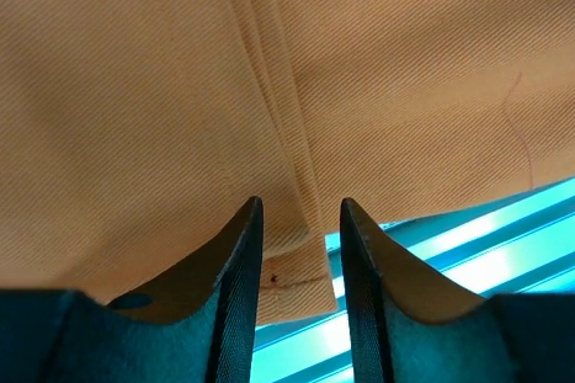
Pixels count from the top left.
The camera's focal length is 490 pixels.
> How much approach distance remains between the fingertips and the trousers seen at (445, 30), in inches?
2.2 inches.
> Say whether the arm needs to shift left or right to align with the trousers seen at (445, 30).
Right, no doubt.
